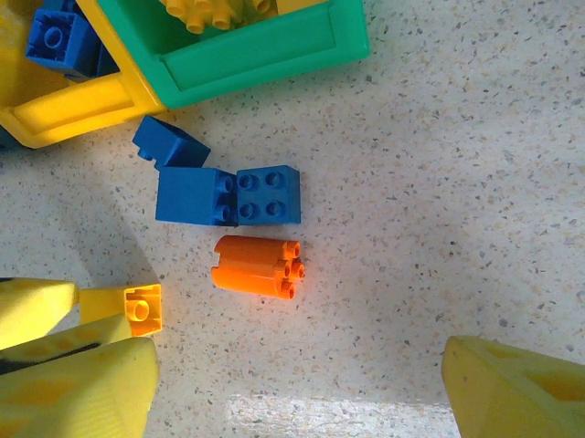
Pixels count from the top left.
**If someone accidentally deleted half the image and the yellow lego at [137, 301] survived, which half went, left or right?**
right

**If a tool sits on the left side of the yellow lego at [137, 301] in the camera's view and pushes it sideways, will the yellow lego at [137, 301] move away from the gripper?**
no

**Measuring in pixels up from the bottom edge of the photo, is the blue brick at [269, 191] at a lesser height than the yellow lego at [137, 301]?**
no

